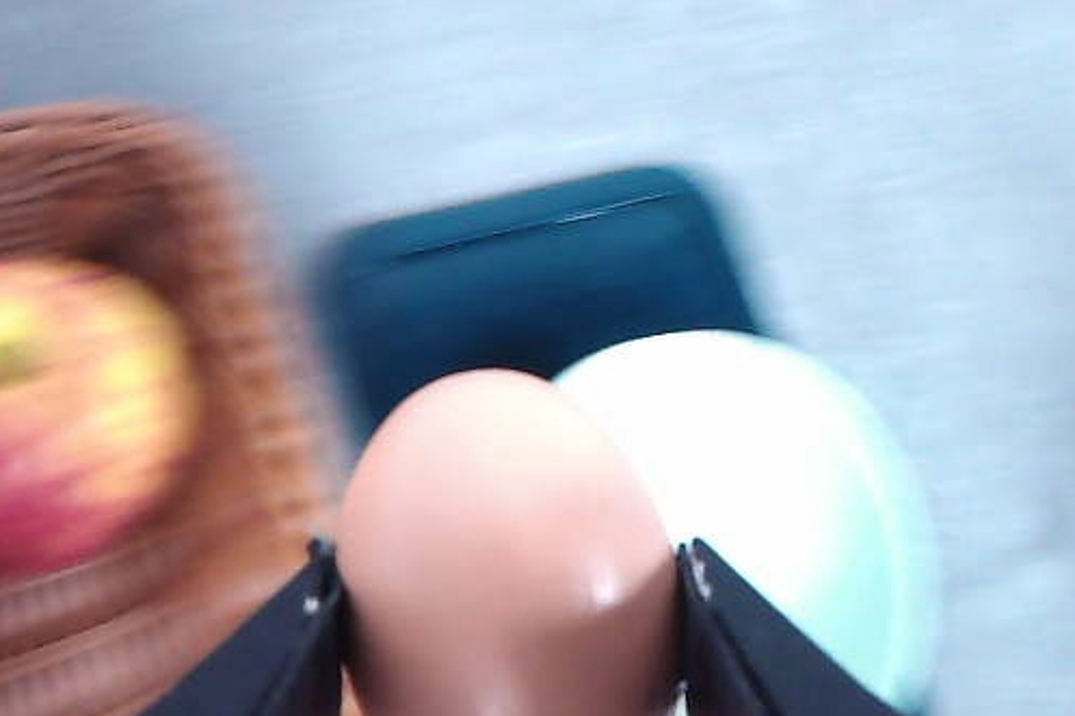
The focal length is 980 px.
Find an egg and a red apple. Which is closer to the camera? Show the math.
Egg: at (509, 569), depth ≈ 10.6 cm
Red apple: at (9, 405), depth ≈ 21.1 cm
Compare the depths: 10.6 < 21.1
Closer: egg
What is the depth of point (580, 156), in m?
0.38
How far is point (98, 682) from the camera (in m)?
0.26
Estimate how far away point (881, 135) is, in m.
0.43
